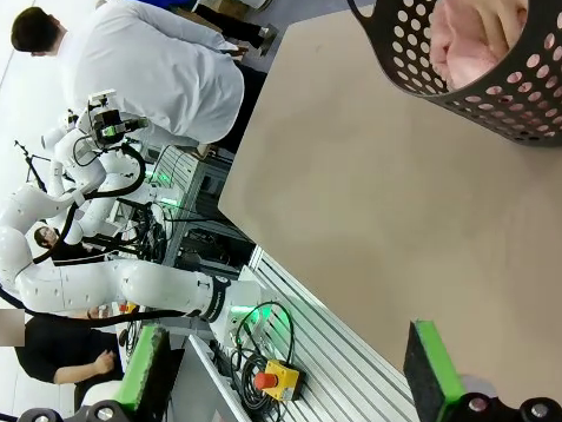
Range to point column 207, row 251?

2.697m.

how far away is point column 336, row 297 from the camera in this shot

0.696m.

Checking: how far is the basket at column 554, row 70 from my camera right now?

0.306m.

